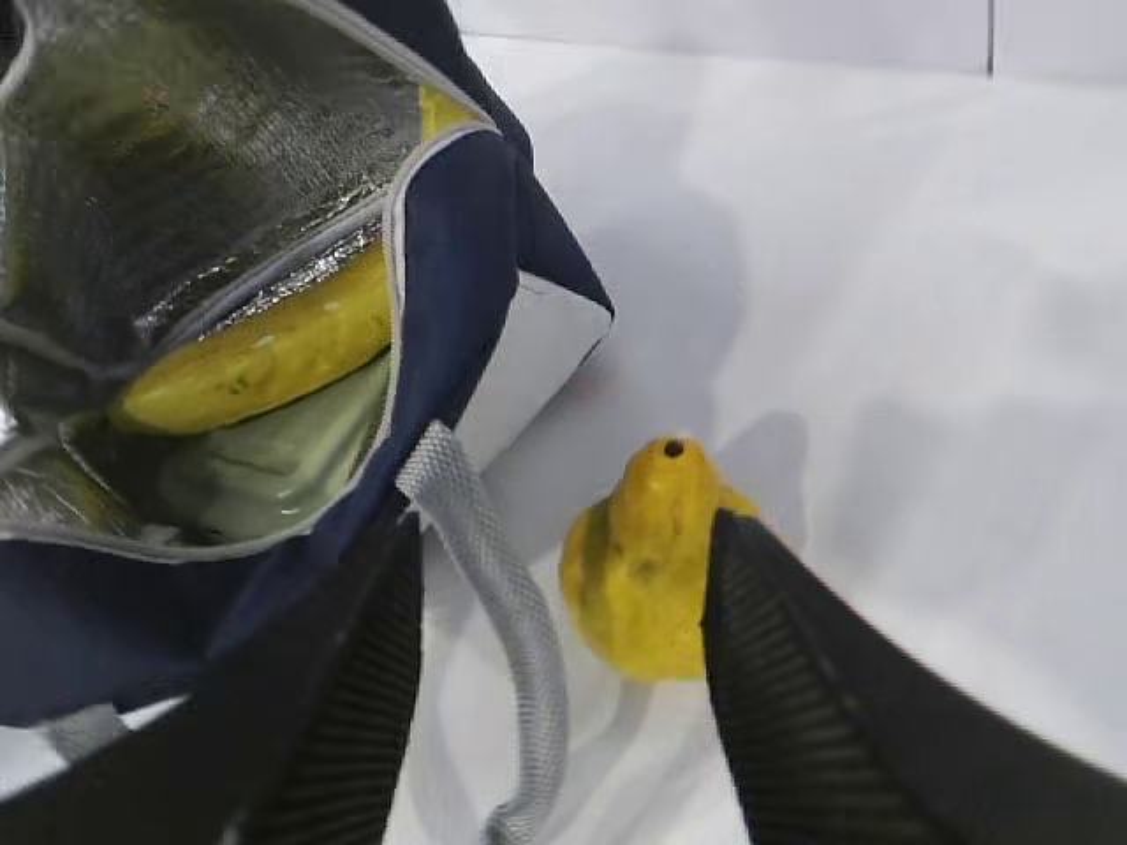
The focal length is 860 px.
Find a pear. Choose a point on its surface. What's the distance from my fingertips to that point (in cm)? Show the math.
Where the fingertips would meet: pixel (559, 570), depth ≈ 12.1 cm
Pear: pixel (648, 564), depth ≈ 27.0 cm
Ahead = object depth − fingertip depth = 27.0 − 12.1 = 14.9 cm
Right of the fingertips ≈ 2.7 cm
Down from the fingertips ≈ 2.9 cm
Total distance = √(ahead² + right² + down²) = √(14.9² + 2.7² + 2.9²) = 15.4 cm
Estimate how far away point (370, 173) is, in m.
0.42
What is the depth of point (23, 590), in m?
0.22
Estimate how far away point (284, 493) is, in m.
0.33
